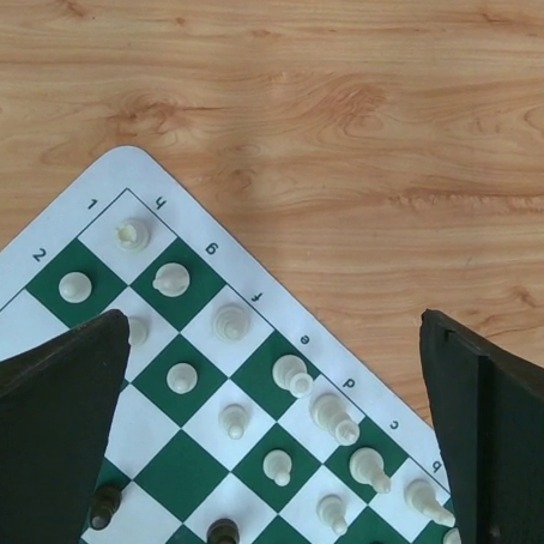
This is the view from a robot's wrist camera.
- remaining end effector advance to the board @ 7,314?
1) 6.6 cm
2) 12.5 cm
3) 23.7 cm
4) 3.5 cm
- 1)
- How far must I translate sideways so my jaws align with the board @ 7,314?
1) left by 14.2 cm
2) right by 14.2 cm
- 1)
